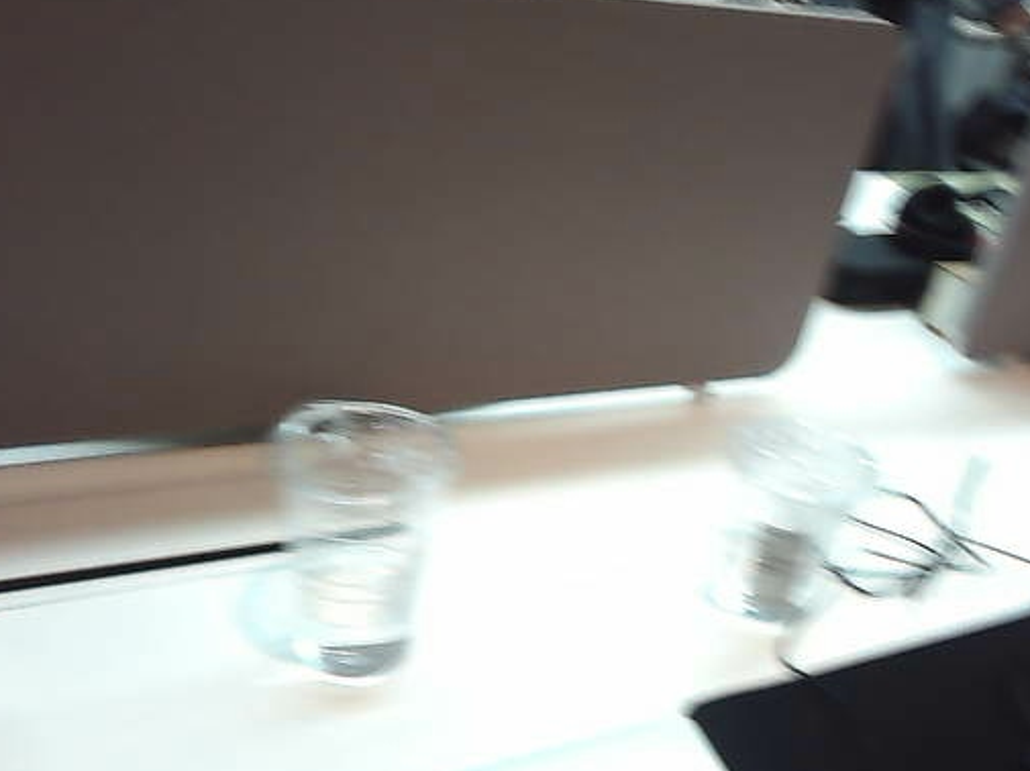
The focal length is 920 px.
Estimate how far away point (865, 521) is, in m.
0.75
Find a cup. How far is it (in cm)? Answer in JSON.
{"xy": [366, 468], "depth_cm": 47.2}
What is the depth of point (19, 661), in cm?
52.3
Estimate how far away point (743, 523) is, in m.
0.60
